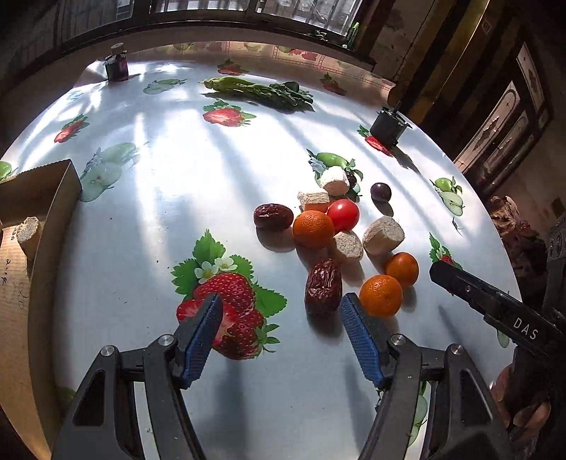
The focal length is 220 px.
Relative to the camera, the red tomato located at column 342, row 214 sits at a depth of 176 mm.
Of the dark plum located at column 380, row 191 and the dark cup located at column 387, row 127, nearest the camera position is the dark plum.
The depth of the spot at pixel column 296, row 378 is 121 mm.
